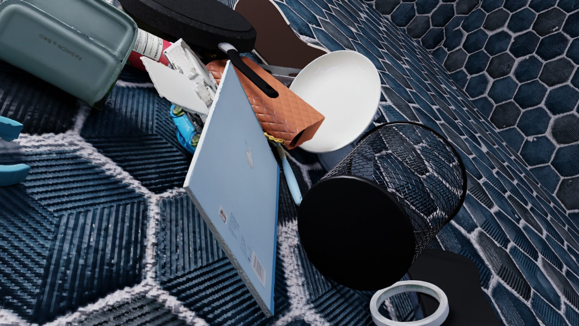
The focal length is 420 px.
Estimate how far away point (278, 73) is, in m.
0.76
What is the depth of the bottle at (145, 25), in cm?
63.4
